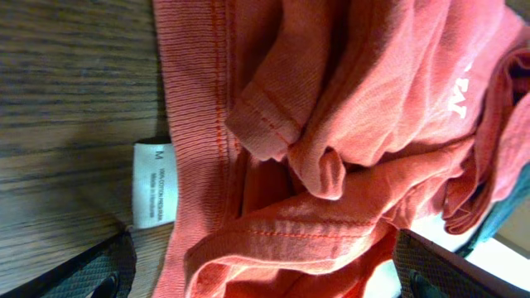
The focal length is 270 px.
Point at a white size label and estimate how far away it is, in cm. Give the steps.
Location: (153, 186)
Opposite edges: (132, 182), (177, 182)
Apparent size = 177 - 132 = 45 px
Physical size ≈ 1.4 cm
Depth = focal length * physical size / apparent size = 270 * 1.4 / 45 = 8.4 cm
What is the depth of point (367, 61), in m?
0.070
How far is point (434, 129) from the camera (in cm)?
17.7
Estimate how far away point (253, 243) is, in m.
0.089
